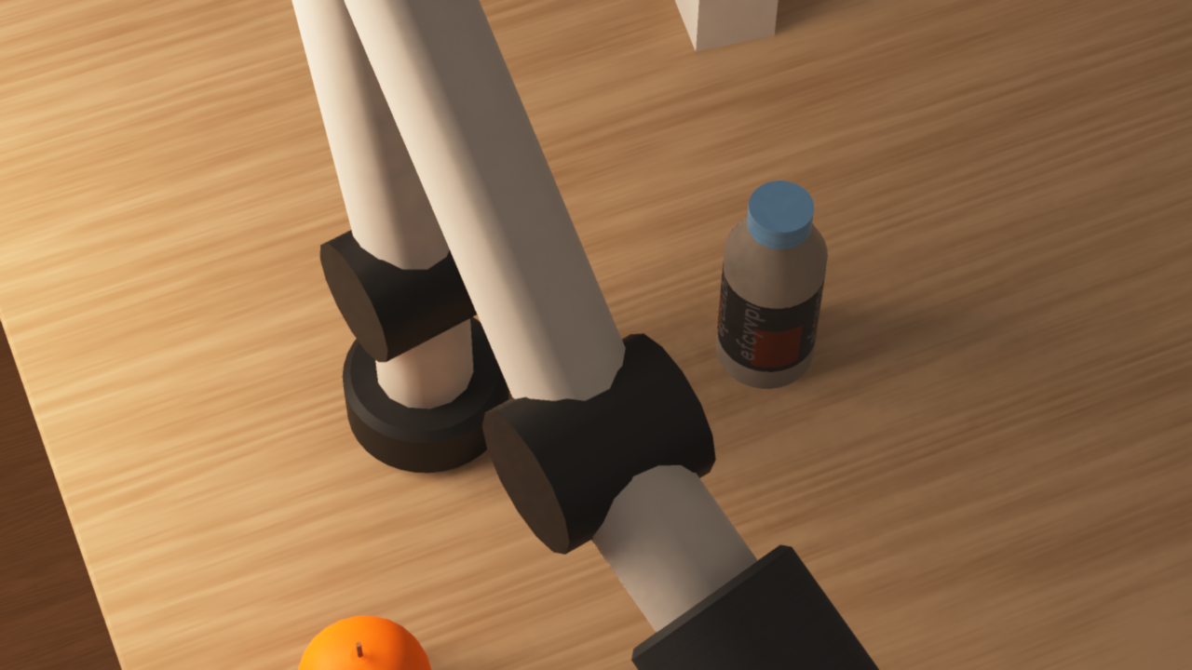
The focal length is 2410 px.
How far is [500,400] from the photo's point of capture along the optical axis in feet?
3.74

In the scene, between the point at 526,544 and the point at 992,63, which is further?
the point at 992,63

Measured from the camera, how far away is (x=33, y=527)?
200.1 cm

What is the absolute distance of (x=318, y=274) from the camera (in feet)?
4.00

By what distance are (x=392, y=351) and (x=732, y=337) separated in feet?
0.61

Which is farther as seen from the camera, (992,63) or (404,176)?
(992,63)

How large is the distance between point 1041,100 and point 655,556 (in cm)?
51.2

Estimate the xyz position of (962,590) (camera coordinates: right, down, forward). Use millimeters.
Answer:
(170, 119, 1120)

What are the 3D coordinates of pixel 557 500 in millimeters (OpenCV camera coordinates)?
(-14, 59, 865)

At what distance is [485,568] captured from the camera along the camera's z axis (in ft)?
3.69

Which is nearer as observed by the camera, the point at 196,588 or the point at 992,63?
the point at 196,588

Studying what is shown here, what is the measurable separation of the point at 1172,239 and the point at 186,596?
1.736 feet

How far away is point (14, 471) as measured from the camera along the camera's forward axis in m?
2.03

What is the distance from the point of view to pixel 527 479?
0.89 meters

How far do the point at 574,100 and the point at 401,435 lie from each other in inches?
9.77

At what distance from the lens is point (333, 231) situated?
1235mm

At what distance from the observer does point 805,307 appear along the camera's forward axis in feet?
3.72
